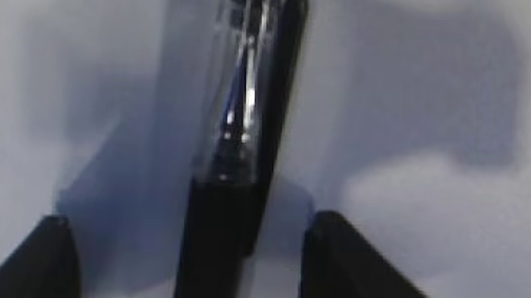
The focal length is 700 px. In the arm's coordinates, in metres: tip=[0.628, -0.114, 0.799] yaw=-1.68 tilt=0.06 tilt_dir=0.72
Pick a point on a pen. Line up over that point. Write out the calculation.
Pen: at (246, 84)
Where the gripper would land: (184, 235)
Gap right in the picture ≈ 0.009 m
Gap up in the picture ≈ 0.028 m
Picture right, in the arm's axes = (cos(yaw), sin(yaw)) = (cos(-1.68), sin(-1.68)) = (-0.109, -0.994)
Picture up, in the arm's axes = (-sin(yaw), cos(yaw)) = (0.994, -0.109)
Move = gap right × picture right + gap up × picture up = 0.009 × (-0.109, -0.994) + 0.028 × (0.994, -0.109) = (0.027, -0.012) m
New position = tip + move = (0.628, -0.114) + (0.027, -0.012) = (0.655, -0.126) m
Length of the move = √(0.027² + (-0.012)²) = 0.030 m
Lined up to begin with (within 0.02 m)? 0.030 ≥ 0.02, so no
